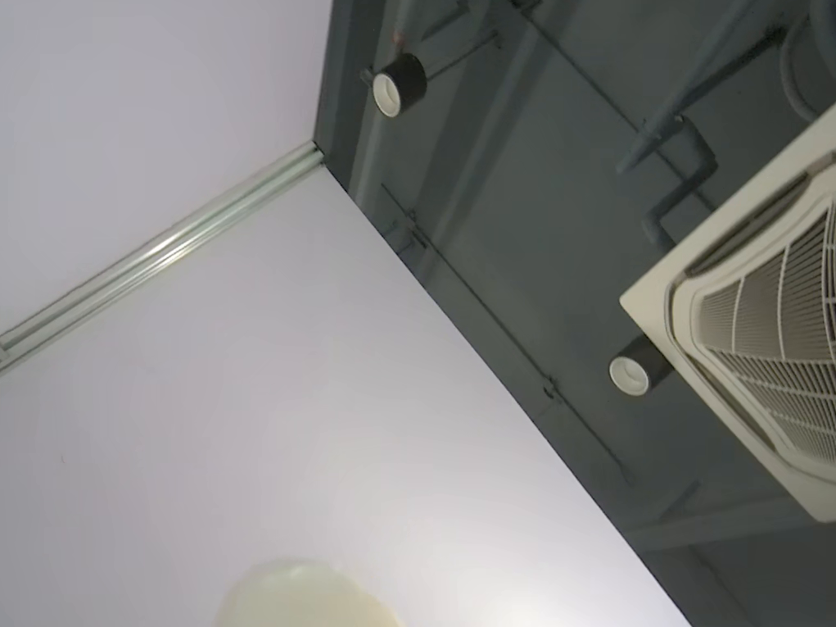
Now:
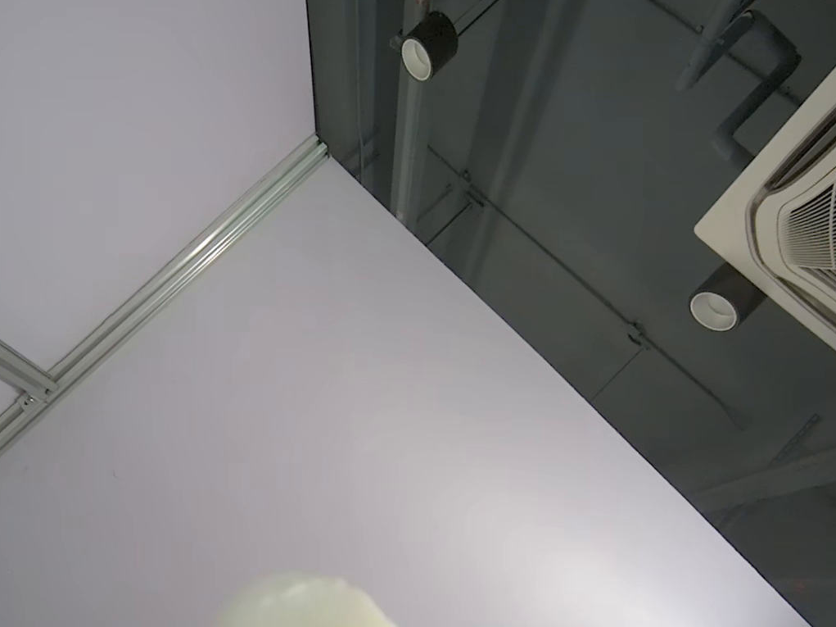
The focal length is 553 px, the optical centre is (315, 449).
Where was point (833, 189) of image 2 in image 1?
[740, 283]
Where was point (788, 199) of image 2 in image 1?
[702, 286]
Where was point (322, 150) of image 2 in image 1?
[317, 158]
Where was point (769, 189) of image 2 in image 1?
[687, 274]
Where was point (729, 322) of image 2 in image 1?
[642, 388]
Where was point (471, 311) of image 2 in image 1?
[449, 340]
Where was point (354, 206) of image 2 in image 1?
[343, 220]
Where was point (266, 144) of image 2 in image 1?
[265, 140]
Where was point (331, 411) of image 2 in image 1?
[304, 421]
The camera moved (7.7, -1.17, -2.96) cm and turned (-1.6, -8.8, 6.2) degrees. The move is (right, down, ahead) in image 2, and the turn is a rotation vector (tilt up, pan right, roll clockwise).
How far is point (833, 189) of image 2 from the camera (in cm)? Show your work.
Same point in image 1: (740, 283)
Lens distortion: small, but non-square pixels can throw off triangulation
Estimated depth ~ 142.6 cm
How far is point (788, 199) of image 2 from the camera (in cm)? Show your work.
Same point in image 1: (702, 286)
Lens distortion: small, but non-square pixels can throw off triangulation
Estimated depth ~ 153.8 cm
